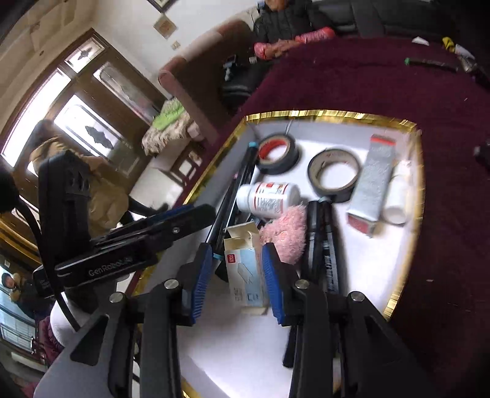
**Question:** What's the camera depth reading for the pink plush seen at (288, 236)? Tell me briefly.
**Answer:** Looks like 141mm.

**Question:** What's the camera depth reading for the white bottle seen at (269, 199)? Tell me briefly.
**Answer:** Looks like 164mm.

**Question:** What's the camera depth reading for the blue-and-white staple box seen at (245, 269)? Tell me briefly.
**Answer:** Looks like 148mm.

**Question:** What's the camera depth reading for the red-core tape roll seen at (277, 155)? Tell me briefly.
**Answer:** Looks like 217mm.

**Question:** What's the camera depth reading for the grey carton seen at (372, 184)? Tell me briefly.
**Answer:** Looks like 121mm.

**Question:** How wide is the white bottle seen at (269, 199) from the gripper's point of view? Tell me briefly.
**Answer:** Around 34mm across.

